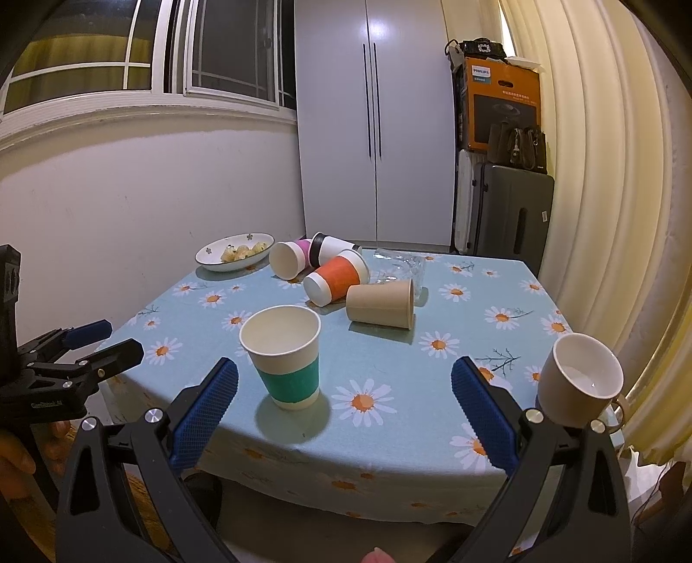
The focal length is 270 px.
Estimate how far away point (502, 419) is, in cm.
6.6
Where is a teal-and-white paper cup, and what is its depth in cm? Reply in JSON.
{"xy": [280, 337], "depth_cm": 26.0}
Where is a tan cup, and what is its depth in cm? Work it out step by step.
Location: (378, 303)
Edge pixels: (346, 304), (413, 304)
Apparent size = 413 - 346 = 67 px
Physical size ~ 9.0 cm
Distance from the camera = focal length * physical size / apparent size = 270 * 9.0 / 67 = 36.3 cm
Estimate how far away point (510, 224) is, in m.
1.015
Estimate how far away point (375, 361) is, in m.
0.310
